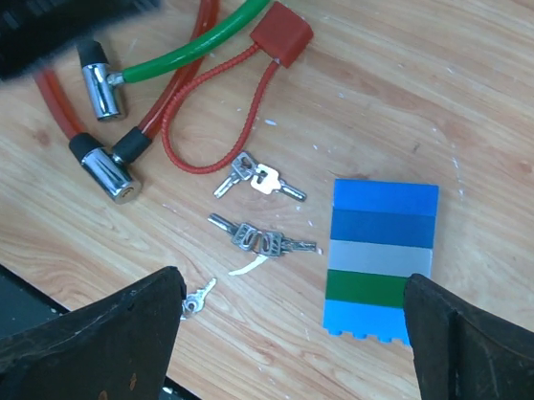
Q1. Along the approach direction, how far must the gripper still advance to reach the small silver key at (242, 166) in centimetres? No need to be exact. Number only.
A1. 14

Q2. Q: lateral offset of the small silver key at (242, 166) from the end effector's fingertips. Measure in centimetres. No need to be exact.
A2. left by 4

